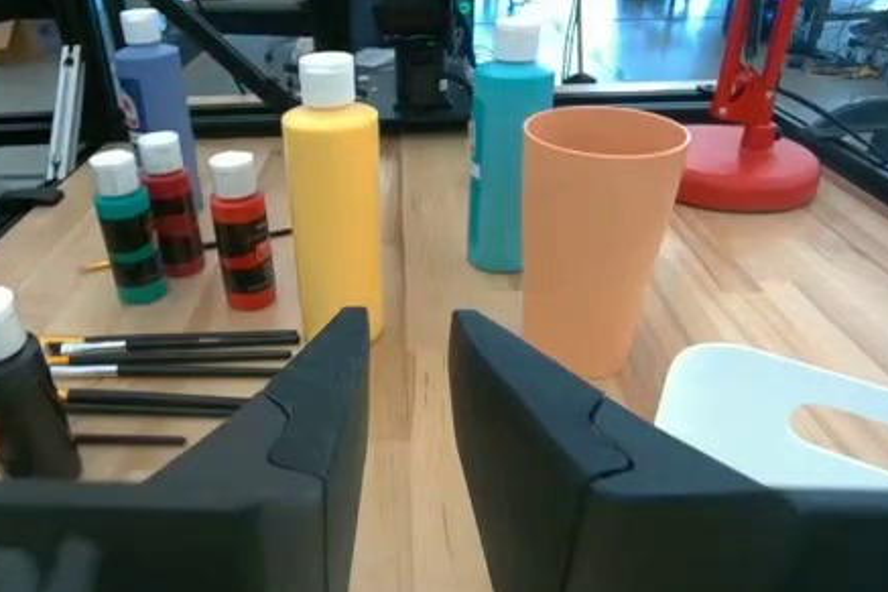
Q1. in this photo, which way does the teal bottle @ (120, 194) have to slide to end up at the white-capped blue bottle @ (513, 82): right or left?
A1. right

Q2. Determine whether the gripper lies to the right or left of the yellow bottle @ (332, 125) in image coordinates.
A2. right

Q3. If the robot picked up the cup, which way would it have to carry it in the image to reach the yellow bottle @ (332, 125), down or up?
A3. up

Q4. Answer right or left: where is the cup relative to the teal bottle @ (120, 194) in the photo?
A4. right

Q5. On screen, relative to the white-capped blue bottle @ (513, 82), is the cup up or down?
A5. down

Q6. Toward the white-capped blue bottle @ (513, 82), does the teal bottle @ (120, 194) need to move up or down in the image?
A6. up

